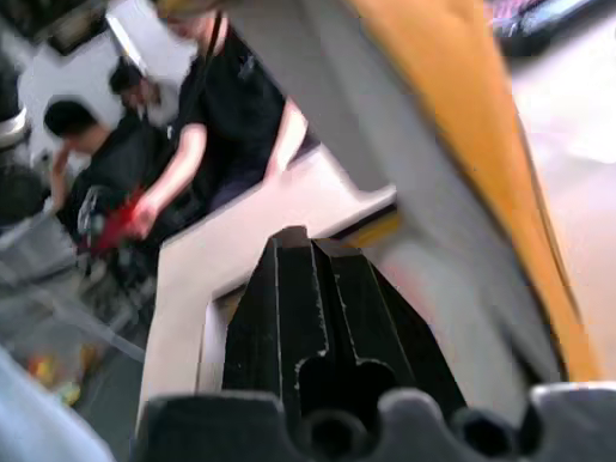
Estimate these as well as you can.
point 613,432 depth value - 5 centimetres
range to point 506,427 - 5 centimetres
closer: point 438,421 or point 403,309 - point 438,421
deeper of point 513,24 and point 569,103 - point 513,24
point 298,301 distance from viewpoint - 7 centimetres
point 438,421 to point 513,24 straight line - 63 centimetres
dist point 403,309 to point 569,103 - 46 centimetres
